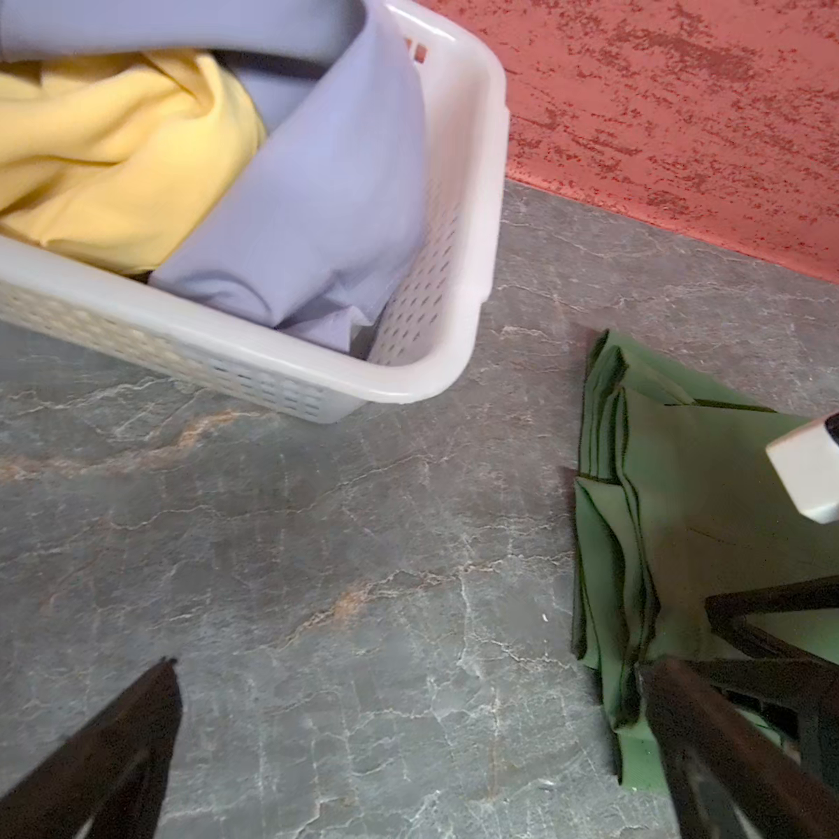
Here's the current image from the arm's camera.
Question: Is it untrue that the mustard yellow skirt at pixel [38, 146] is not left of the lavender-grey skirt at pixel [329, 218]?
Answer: Yes

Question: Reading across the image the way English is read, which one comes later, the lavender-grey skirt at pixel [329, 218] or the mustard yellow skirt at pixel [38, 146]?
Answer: The lavender-grey skirt

